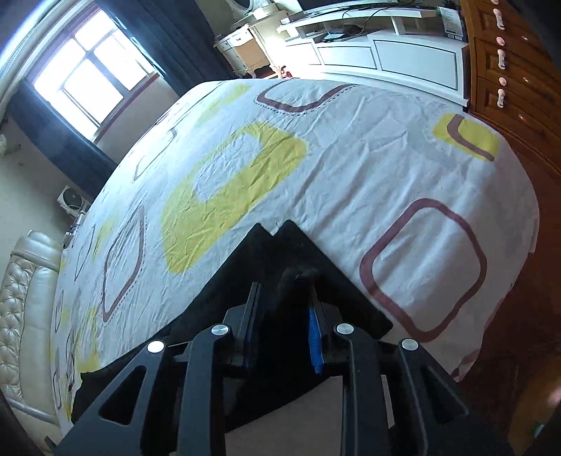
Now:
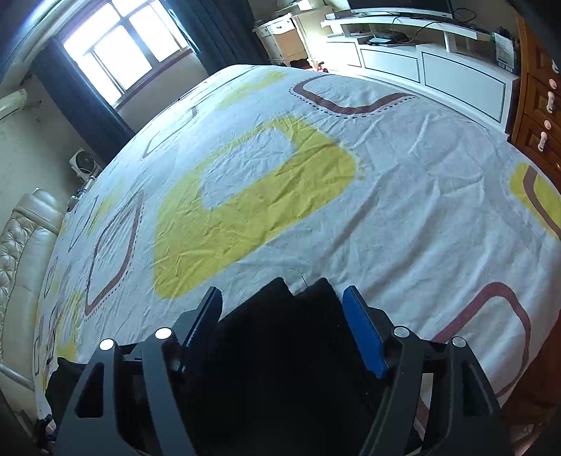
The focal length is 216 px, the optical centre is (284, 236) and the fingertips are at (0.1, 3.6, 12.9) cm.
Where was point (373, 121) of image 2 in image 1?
[319, 113]
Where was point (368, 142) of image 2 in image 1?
[315, 129]
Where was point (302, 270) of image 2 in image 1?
[276, 220]
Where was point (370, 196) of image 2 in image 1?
[317, 164]
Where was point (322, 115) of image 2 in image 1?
[281, 116]
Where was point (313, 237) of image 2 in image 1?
[280, 199]
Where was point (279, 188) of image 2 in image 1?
[254, 174]
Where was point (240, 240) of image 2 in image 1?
[230, 215]
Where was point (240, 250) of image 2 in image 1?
[232, 221]
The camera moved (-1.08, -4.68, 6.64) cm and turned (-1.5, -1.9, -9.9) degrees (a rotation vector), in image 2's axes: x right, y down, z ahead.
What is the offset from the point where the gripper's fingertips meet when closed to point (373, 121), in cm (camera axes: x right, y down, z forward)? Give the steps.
Same point in image 1: (319, 113)
Lens distortion: too large to triangulate
Depth ≈ 21.8 cm
Right of the camera ≈ 10.8 cm
Down from the camera ≈ -13.8 cm
Offset = (right, down, depth) − fingertips = (10.8, -13.8, 21.8) − (0.1, 3.6, 12.9) = (10.7, -17.4, 8.9) cm
If I closed now, would that point be between the fingertips? no
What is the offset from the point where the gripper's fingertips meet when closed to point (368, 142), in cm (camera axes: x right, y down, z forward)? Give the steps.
Same point in image 1: (315, 129)
Lens distortion: too large to triangulate
Depth ≈ 20.1 cm
Right of the camera ≈ 9.0 cm
Down from the camera ≈ -9.9 cm
Offset = (right, down, depth) − fingertips = (9.0, -9.9, 20.1) − (0.1, 3.6, 12.9) = (8.9, -13.5, 7.2) cm
If I closed now, would that point be between the fingertips? no
